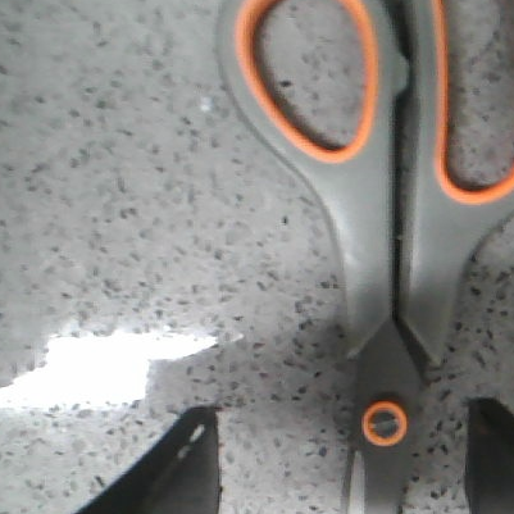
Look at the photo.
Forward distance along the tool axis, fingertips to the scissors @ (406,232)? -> 0.04 metres.
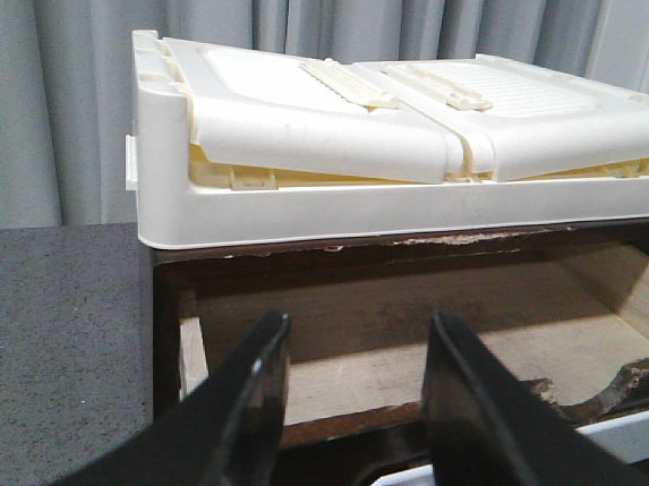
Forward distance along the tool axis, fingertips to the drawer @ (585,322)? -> 0.24 metres.
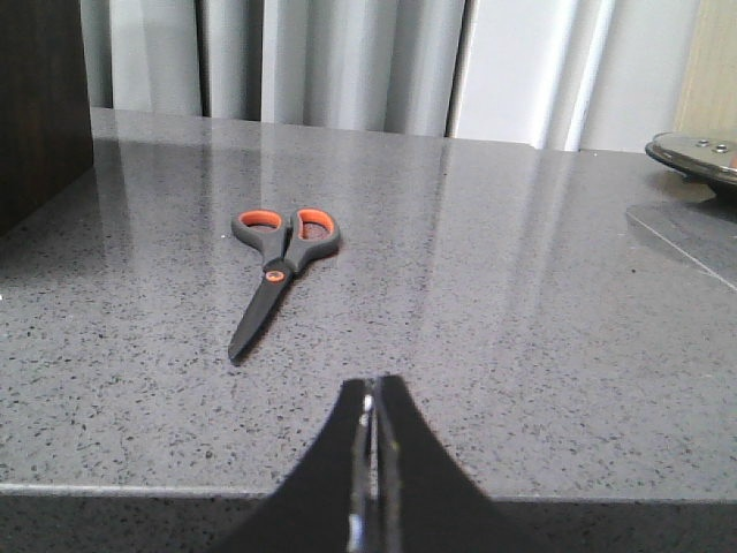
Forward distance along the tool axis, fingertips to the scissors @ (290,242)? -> 0.27 metres.
